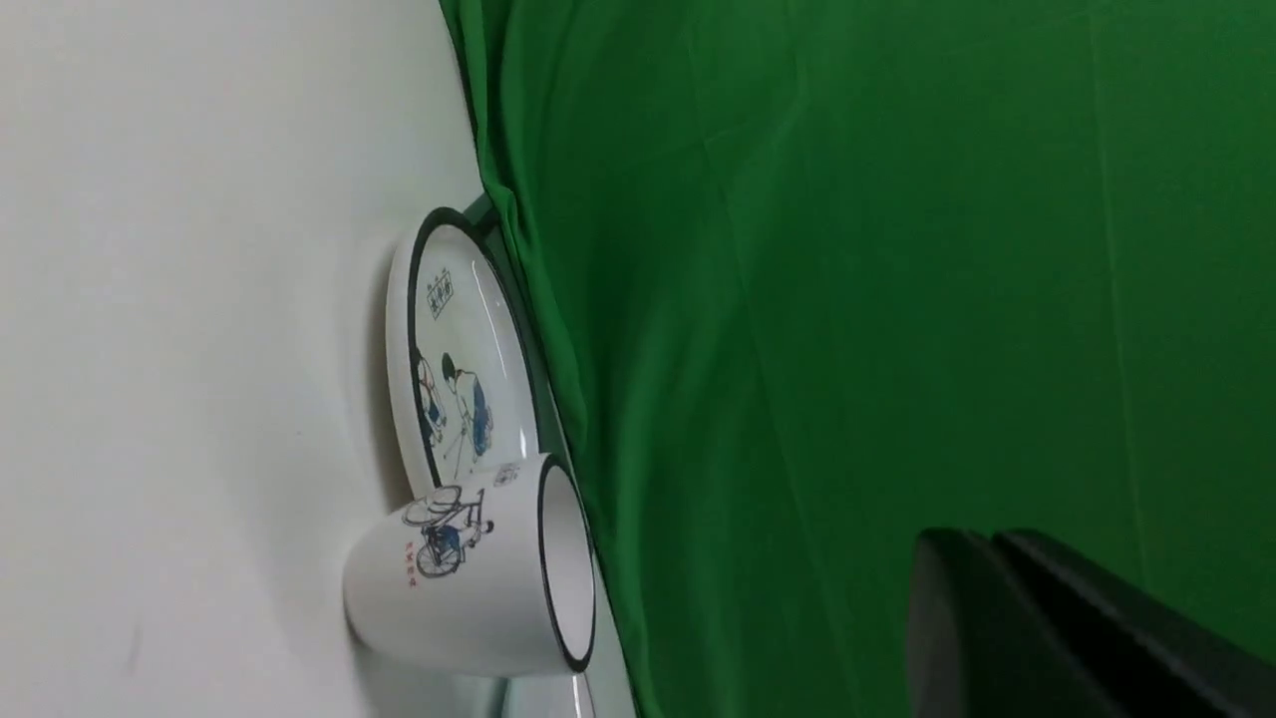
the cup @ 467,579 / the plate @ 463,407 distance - 21 centimetres
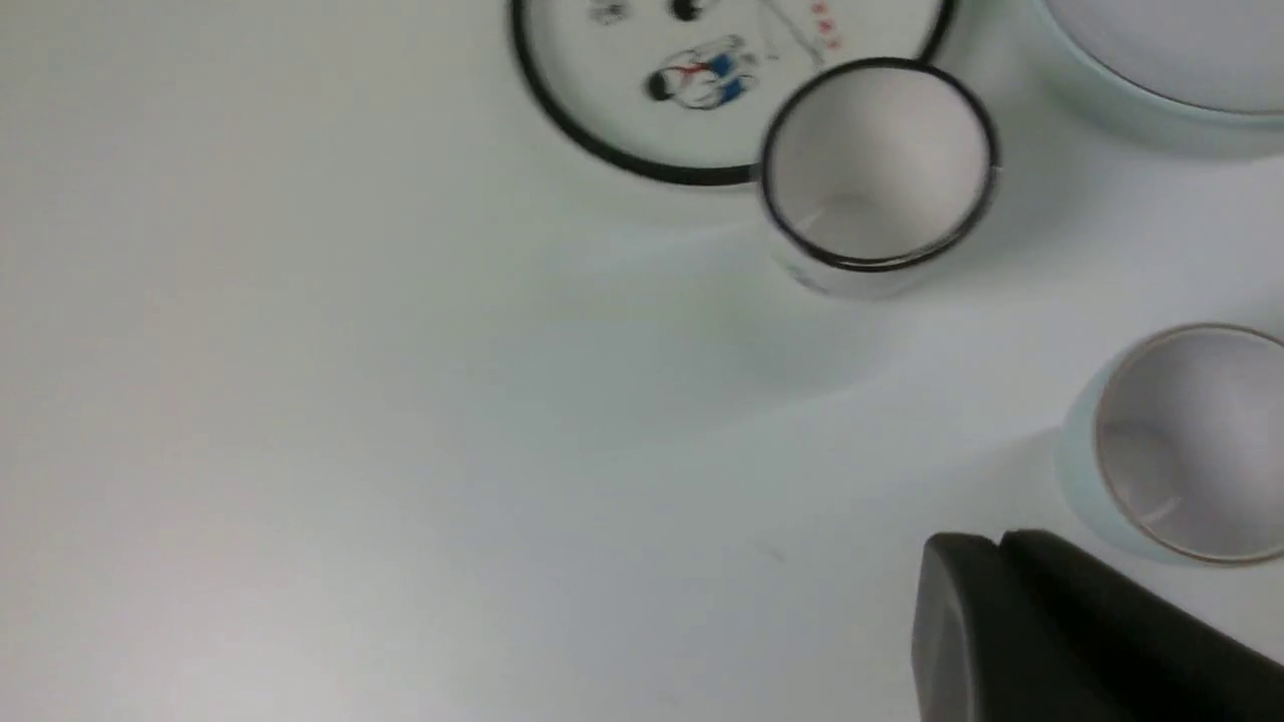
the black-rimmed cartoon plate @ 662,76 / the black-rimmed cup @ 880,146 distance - 12 centimetres
